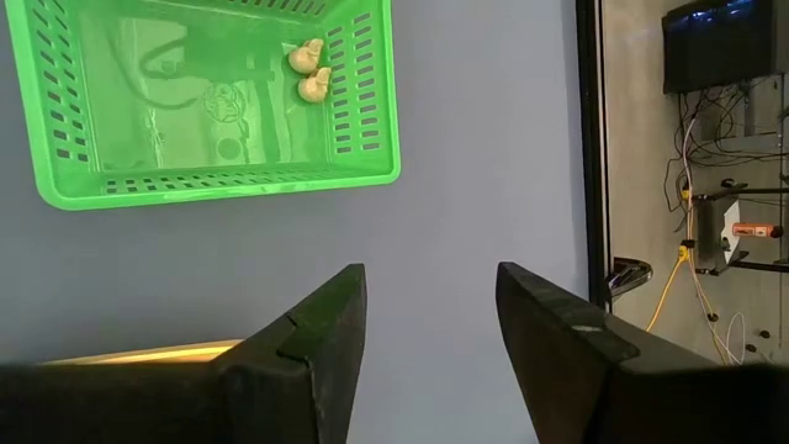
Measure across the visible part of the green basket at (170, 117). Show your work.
Actual size ~ 15.1 cm
Opposite edges: (24, 106), (394, 84)
Size in the image = sqrt((394 - 24)**2 + (106 - 84)**2) = 371 px
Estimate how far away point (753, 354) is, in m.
3.48
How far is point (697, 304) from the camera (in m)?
2.79
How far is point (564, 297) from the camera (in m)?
0.08
